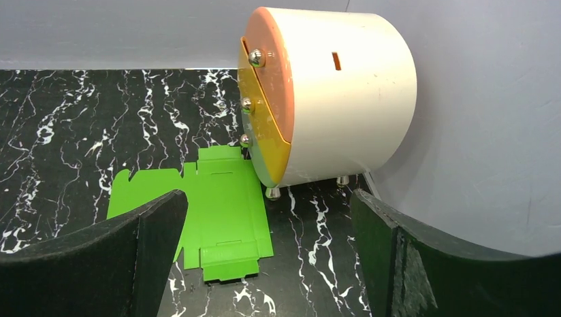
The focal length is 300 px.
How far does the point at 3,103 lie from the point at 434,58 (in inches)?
28.11

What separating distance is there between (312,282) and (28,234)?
386mm

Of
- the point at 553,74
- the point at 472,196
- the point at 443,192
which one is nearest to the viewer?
the point at 553,74

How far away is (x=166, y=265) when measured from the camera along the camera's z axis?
0.12m

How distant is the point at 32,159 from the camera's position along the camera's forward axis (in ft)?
1.50

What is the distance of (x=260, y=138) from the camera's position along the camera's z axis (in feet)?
1.34

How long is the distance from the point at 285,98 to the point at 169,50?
43.7 cm

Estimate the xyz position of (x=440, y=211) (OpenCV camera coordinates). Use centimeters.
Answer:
(23.0, 7.7, 42.0)

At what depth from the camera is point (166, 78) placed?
628 millimetres

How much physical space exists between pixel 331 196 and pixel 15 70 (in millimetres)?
653

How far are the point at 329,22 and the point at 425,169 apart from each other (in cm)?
25.5

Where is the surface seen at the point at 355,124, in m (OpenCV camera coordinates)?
(0.086, -0.039, 0.340)

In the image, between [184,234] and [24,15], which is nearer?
[184,234]

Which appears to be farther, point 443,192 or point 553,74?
point 443,192

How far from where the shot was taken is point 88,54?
1.982ft

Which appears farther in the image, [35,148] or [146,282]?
[35,148]

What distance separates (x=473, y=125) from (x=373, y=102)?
0.443 ft

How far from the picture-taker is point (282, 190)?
497mm

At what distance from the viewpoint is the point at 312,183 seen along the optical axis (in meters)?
0.52

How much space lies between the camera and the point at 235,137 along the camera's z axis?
1.822 feet

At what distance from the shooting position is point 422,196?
0.45 metres

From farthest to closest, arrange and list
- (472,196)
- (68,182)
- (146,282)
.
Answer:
(68,182) > (472,196) > (146,282)

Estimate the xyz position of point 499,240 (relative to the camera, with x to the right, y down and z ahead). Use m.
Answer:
(0.255, 0.095, 0.338)
